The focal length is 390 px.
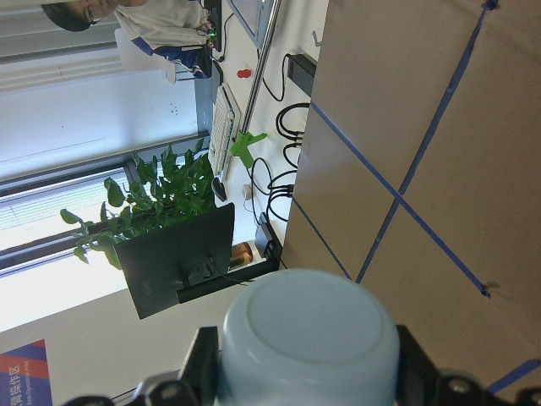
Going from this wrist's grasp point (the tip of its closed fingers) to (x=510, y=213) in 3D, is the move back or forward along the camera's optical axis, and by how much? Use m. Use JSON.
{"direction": "forward", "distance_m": 0.234}

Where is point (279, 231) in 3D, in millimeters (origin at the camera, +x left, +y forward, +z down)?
(-21, 1139, 82)

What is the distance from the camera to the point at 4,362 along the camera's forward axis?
227.5 cm

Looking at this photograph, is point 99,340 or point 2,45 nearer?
point 99,340

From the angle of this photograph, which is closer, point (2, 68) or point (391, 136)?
point (391, 136)

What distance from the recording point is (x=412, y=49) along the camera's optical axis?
1.463 feet

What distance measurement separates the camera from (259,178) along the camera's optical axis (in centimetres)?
120.5

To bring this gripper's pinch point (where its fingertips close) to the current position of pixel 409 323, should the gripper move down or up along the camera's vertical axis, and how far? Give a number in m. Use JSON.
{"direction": "down", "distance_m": 0.128}

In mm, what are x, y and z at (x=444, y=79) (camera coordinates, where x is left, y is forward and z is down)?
(-184, 419, -132)

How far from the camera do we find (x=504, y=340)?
0.45 meters

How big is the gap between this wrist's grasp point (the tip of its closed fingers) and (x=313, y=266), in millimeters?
713

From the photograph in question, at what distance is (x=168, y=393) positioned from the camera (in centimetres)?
10.6

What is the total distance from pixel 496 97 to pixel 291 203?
53.7cm

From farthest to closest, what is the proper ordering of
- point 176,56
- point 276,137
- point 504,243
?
point 176,56
point 276,137
point 504,243

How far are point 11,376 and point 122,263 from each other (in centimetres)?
186.3

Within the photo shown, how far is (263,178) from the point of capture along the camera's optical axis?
1177 millimetres

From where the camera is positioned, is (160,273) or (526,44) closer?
(526,44)

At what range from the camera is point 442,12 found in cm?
39.7

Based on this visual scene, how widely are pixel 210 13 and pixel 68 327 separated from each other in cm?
215.3

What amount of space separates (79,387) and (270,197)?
6.406 ft

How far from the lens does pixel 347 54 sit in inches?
21.57

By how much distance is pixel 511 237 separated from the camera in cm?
40.1

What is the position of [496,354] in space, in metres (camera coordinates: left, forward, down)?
(-0.266, 0.465, 0.180)

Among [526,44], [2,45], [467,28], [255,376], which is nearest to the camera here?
[255,376]

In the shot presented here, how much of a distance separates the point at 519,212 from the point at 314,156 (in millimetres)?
383

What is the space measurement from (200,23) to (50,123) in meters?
2.56

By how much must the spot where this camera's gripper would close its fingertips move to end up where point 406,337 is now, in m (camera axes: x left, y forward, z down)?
(-0.036, -0.021, -0.010)
